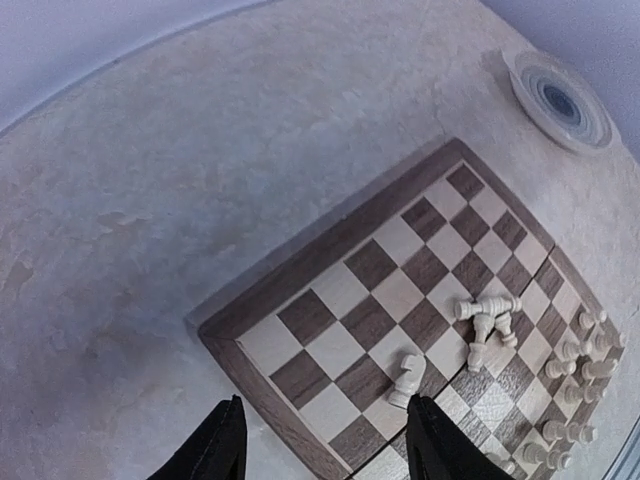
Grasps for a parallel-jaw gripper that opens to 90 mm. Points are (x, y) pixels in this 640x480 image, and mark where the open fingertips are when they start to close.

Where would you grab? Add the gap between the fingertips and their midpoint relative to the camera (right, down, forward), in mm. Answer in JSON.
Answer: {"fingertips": [[478, 283], [491, 359]], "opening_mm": 61, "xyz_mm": [126, 62, 247]}

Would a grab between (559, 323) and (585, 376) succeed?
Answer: No

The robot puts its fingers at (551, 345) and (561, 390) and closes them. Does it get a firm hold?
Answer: Yes

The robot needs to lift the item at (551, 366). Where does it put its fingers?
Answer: [[551, 348], [563, 386]]

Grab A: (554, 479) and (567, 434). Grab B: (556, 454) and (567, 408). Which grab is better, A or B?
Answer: B

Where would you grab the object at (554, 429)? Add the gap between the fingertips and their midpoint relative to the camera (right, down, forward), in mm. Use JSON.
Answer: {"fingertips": [[561, 453], [569, 410]], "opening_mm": 35, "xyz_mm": [190, 149, 200]}

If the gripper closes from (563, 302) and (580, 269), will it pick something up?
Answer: No

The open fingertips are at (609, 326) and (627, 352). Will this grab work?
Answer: No

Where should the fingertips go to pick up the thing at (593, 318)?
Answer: [[583, 301], [590, 338]]

